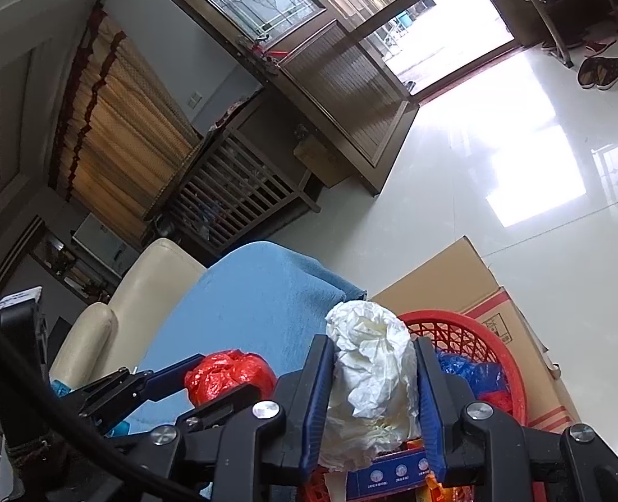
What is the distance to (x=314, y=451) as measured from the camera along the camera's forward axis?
0.08 m

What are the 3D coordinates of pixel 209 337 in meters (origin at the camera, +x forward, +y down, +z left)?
(0.614, 0.158, 0.190)

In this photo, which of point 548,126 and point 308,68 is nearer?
point 548,126

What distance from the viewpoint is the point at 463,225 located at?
120.2 centimetres

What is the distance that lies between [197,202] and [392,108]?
163.1cm

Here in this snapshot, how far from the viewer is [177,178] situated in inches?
97.55

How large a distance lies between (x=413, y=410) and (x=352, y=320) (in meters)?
0.04

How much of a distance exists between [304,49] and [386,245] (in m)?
1.18

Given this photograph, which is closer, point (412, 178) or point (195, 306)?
point (195, 306)

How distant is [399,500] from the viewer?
0.960 ft

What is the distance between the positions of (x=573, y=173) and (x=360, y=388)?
122.7 centimetres

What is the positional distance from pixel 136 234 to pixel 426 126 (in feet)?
12.87

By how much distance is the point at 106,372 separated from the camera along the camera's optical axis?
921mm

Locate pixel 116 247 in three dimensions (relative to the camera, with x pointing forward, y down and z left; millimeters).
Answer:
(4447, -48, 2807)

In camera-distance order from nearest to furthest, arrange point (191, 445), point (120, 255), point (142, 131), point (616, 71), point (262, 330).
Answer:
1. point (191, 445)
2. point (262, 330)
3. point (616, 71)
4. point (142, 131)
5. point (120, 255)

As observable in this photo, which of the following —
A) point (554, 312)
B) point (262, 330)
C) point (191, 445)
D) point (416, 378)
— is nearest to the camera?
point (191, 445)

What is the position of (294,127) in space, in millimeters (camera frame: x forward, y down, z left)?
(2452, -907, 124)

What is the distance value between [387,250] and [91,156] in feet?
12.50

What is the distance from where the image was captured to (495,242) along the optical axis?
1.03 metres

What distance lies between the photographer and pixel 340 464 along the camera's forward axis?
0.11 m

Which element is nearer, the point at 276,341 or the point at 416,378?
the point at 416,378

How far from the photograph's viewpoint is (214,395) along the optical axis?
0.20 meters

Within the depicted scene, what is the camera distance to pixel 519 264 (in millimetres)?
896
